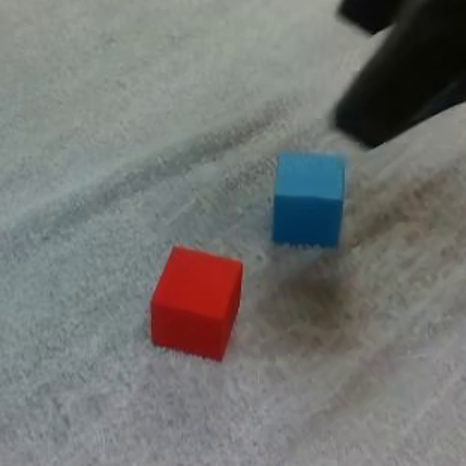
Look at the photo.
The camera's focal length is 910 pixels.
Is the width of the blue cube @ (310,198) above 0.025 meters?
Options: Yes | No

Yes

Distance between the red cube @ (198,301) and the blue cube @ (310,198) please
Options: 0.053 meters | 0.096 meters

0.096 meters

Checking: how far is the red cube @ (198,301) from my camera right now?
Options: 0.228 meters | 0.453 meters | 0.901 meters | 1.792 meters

0.453 meters

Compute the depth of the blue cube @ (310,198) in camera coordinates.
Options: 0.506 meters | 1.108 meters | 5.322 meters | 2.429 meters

0.506 meters

